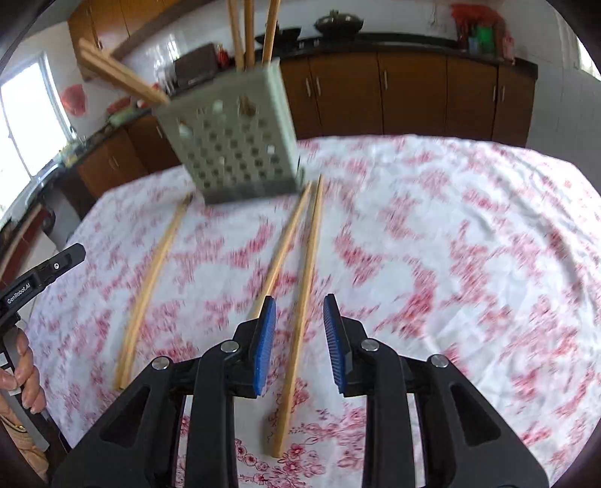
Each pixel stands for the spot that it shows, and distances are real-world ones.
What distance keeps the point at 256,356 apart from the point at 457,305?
0.462ft

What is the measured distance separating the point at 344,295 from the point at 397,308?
0.130 feet

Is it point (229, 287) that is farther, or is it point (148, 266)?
point (148, 266)

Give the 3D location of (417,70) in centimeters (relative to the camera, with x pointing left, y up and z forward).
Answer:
(-64.1, 94.8, 87.6)

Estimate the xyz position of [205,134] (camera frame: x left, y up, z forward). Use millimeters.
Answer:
(94, 109, 199)

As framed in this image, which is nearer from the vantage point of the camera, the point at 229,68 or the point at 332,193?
the point at 332,193

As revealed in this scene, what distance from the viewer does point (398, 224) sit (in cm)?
19.6

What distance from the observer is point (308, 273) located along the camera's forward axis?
17.6cm

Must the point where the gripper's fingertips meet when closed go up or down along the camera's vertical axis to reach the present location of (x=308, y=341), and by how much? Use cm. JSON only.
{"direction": "down", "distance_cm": 2.8}

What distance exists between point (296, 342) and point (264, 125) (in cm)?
18.5

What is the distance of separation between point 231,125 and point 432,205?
21.1 cm

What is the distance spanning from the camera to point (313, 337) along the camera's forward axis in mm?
146

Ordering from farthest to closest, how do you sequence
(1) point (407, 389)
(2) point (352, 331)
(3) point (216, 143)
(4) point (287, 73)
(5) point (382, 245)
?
(4) point (287, 73)
(3) point (216, 143)
(5) point (382, 245)
(2) point (352, 331)
(1) point (407, 389)

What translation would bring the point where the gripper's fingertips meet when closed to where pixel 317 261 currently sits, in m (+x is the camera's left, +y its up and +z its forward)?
(-0.013, 0.022, 0.058)

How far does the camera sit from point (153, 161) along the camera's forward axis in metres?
1.571

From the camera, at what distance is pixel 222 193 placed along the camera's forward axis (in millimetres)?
261

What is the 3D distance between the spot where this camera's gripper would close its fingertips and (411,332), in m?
0.075

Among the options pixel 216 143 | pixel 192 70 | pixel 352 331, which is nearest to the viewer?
pixel 352 331

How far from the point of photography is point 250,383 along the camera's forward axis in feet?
0.212

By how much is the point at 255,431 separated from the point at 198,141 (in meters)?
0.256

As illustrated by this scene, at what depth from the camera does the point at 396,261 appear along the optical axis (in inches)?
6.75

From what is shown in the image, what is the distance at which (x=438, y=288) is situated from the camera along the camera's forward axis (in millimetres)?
147

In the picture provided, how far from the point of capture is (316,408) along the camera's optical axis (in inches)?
4.45

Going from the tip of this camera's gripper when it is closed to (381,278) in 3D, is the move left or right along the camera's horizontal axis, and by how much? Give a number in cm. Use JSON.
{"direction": "right", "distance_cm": 6.0}

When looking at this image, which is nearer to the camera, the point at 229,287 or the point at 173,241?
the point at 229,287

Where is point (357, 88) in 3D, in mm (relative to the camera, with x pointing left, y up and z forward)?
(-319, 861, 1045)

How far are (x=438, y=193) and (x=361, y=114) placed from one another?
3.936 ft
